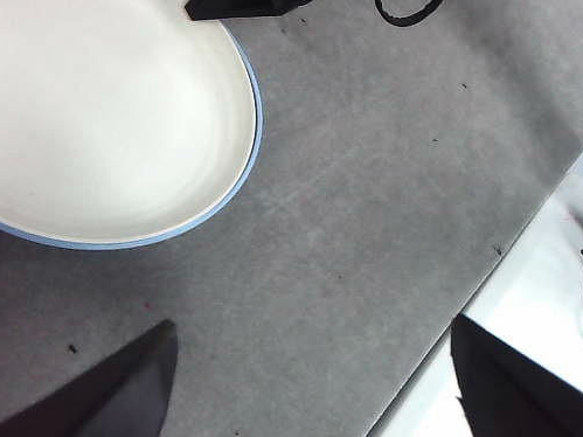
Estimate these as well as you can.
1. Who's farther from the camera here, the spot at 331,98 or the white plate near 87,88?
spot at 331,98
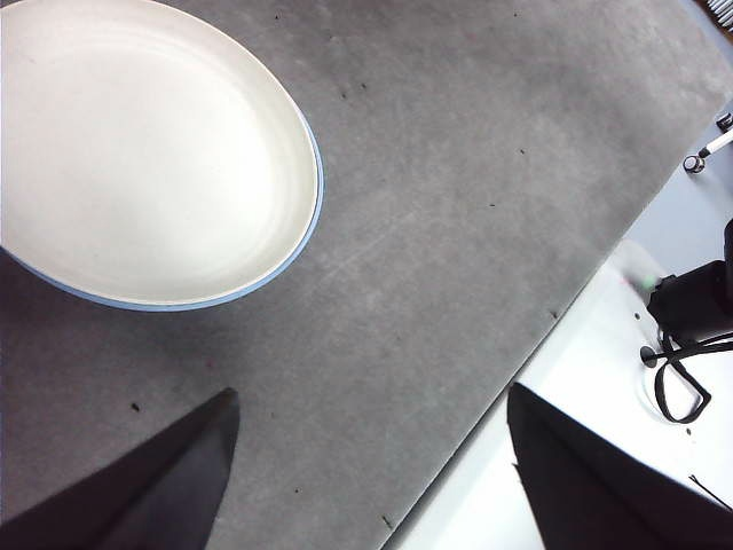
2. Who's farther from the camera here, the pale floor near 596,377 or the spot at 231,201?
pale floor near 596,377
